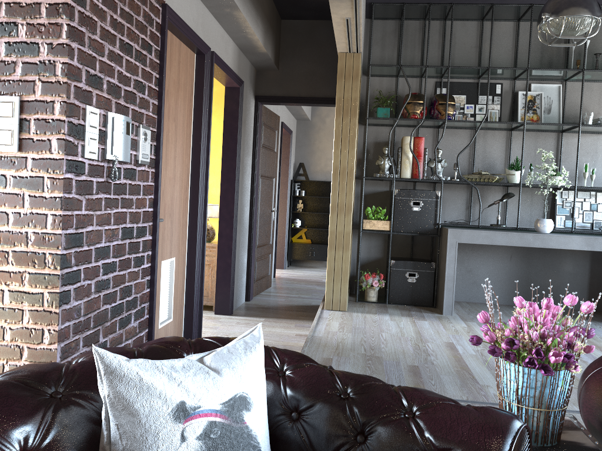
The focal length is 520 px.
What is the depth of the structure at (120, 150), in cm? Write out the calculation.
Edge pixels: (116, 113), (115, 181)
True size ≈ 37.7 cm
Size in pixels = sqrt((116 - 115)^2 + (181 - 113)^2) = 68 px
Distance from the camera = focal length * true size / size in pixels = 520 * 37.7 / 68 = 288.3 cm
